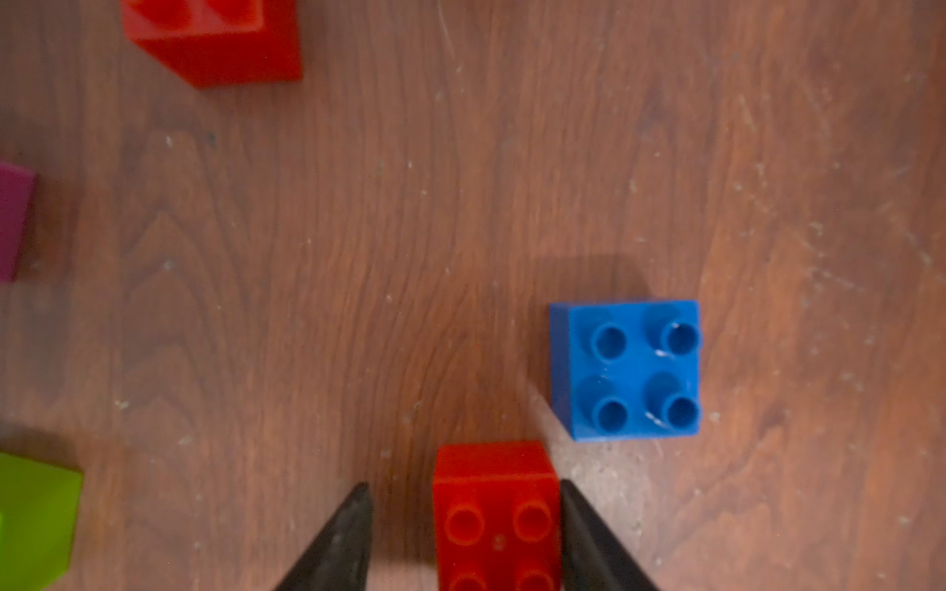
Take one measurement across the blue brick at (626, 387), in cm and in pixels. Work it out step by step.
True span ≈ 3.1 cm
Edges: (625, 303), (628, 439)
Span in pixels = √((628 − 625)² + (439 − 303)²) = 136 px
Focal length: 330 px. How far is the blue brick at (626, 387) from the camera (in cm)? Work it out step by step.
Distance from the camera = focal length × true span ÷ span in pixels = 330 × 3.1 ÷ 136 = 7.5 cm
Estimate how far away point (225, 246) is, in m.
0.10
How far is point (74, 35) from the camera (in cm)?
9.2
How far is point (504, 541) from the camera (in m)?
0.08
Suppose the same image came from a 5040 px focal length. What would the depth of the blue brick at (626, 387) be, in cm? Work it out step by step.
Distance from the camera = focal length × true span ÷ span in pixels = 5040 × 3.1 ÷ 136 = 114.9 cm
